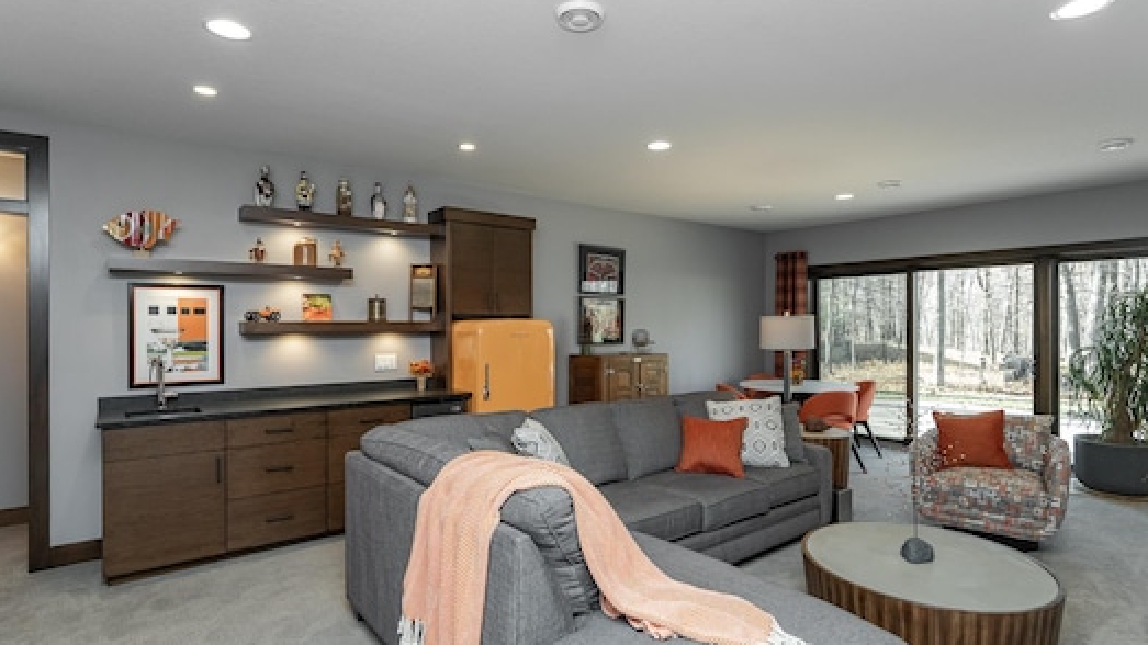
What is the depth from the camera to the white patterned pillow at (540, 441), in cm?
302.9
